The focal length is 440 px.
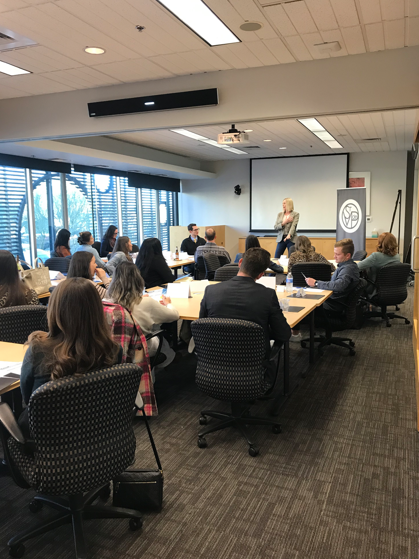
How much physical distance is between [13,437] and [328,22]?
3.42 m

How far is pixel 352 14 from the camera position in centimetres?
315

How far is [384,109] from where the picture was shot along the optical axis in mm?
3891

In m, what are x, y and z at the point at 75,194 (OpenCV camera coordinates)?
(-2.77, -1.76, 9.08)

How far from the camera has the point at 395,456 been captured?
9.40ft

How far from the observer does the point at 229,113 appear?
4432mm

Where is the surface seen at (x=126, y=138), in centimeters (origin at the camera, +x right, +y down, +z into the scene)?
(-167, -283, 882)

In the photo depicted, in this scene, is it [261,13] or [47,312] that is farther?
[261,13]

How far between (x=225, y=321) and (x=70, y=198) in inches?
283

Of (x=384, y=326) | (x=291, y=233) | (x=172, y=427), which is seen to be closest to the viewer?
(x=172, y=427)

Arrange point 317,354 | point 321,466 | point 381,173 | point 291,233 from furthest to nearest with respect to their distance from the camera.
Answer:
1. point 381,173
2. point 291,233
3. point 317,354
4. point 321,466

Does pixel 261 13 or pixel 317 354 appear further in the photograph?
pixel 317 354

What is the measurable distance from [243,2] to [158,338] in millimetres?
2497

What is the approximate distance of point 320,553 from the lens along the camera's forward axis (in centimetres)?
205

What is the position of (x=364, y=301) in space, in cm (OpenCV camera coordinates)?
(209, 29, 593)

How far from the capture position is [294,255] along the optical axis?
5492 mm

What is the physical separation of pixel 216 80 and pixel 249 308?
2.67 metres

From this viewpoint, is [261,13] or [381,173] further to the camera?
[381,173]

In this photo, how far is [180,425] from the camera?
3.34 m

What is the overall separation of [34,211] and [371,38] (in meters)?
6.52

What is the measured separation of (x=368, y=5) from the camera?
9.87 feet

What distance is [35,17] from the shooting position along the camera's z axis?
3162mm

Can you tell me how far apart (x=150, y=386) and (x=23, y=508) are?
0.95m
